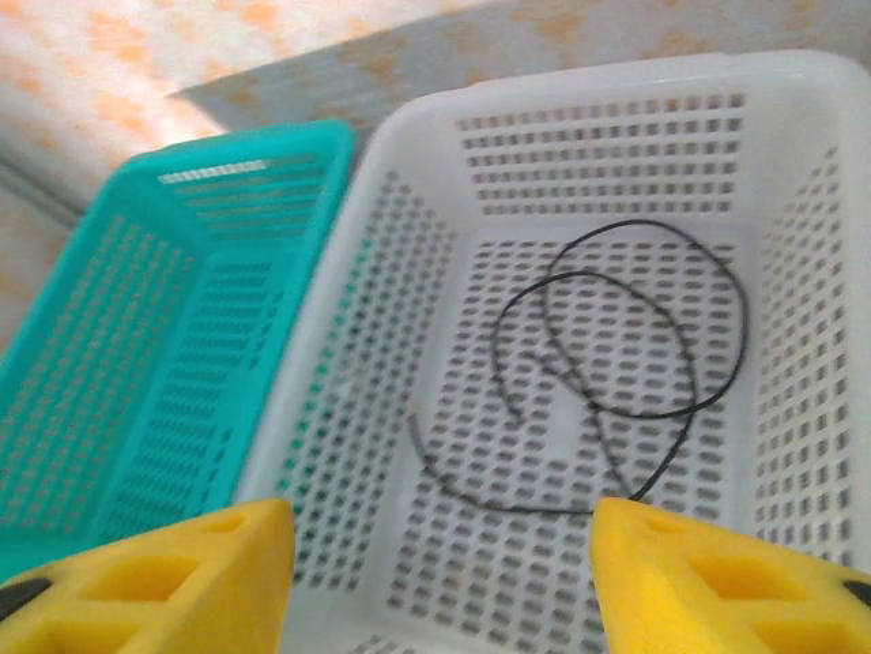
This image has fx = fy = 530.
Prompt: What side-to-side motion aligns the claw with the white basket at <570, 82>?
Response: 7.4 cm right

Prompt: How deep is the teal basket at <203, 150> relative to the fingertips, in the gripper's pointing direction?
Response: 36.3 cm

Prompt: Please report the left/right offset of the teal basket at <203, 150> from the gripper.
Response: 18.7 cm left

Prompt: How much reach is still needed along the approach axis to get level with the white basket at <570, 82>?
Response: 26.3 cm

Prompt: How much up-down offset separates the white basket at <570, 82> from the TCP's approach line in the tool frame?
Response: 6.3 cm up

